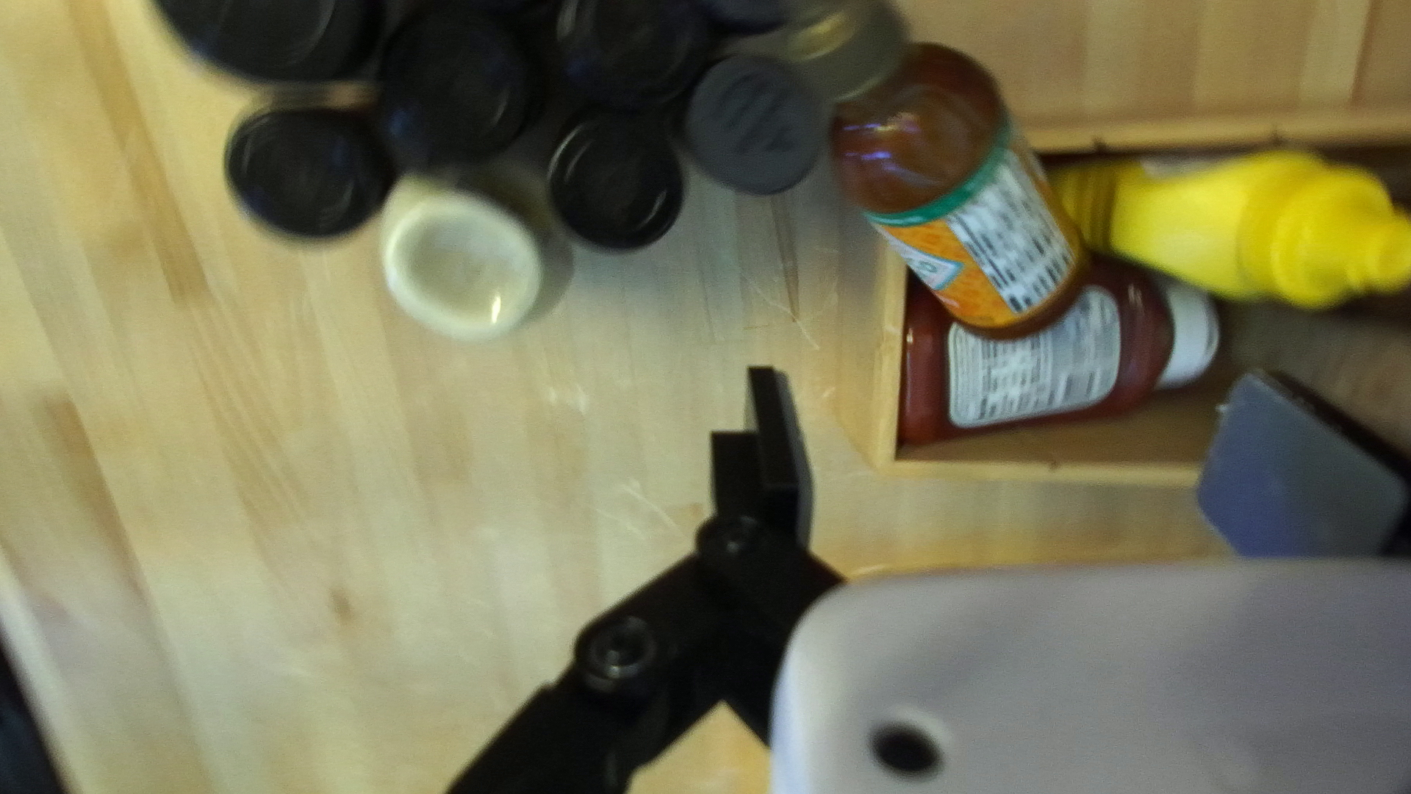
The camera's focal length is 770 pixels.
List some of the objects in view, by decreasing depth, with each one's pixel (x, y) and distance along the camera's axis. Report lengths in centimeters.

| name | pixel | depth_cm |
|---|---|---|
| wooden box | [1090, 76] | 35.8 |
| red ketchup bottle | [1130, 333] | 33.9 |
| black-lidded jar | [616, 179] | 24.3 |
| yellow mustard bottle | [1302, 229] | 23.9 |
| black-lidded jar | [749, 123] | 23.8 |
| orange sauce bottle | [932, 154] | 23.4 |
| black-lidded jar | [311, 172] | 23.1 |
| black-lidded jar | [628, 55] | 23.1 |
| black-lidded jar | [459, 88] | 22.9 |

